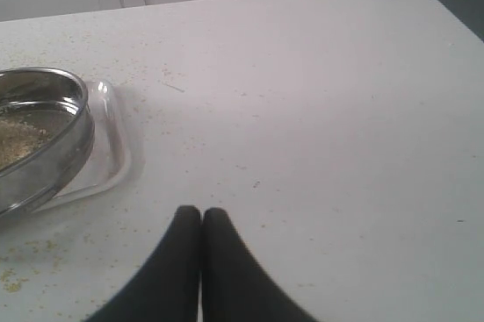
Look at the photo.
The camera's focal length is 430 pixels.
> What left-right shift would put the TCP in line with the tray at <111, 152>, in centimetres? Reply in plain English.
Measured left/right from the fingertips, the tray at <111, 152> sits 8.2 centimetres to the left.
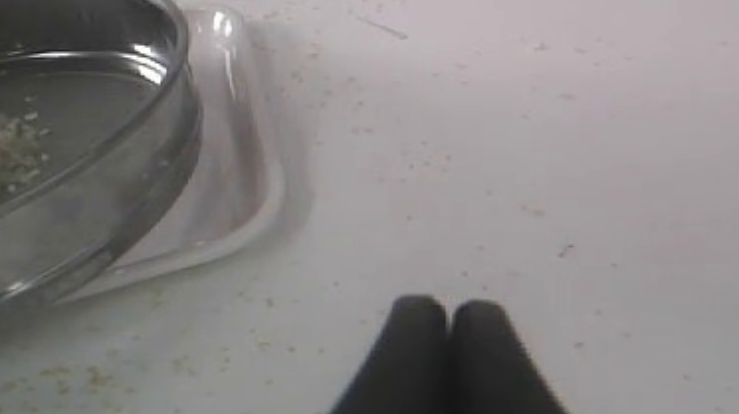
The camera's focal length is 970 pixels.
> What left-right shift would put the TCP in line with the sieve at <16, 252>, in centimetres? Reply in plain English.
Measured left/right from the fingertips, the sieve at <16, 252> sits 13.9 centimetres to the left.
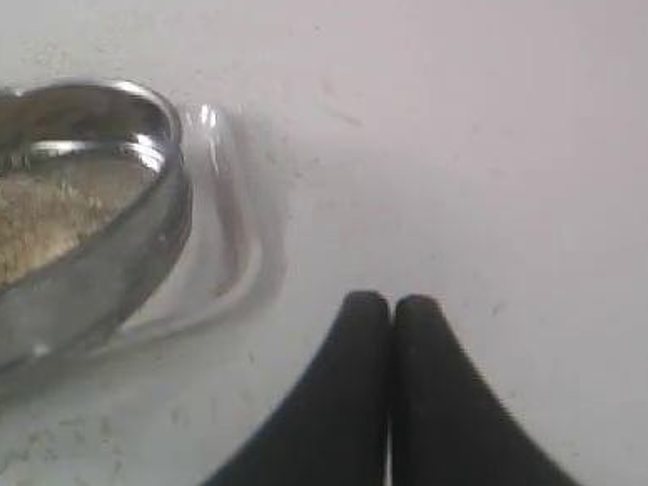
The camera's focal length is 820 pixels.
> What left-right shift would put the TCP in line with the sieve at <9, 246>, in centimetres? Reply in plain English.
Measured left/right from the fingertips, the sieve at <9, 246> sits 18.1 centimetres to the left.
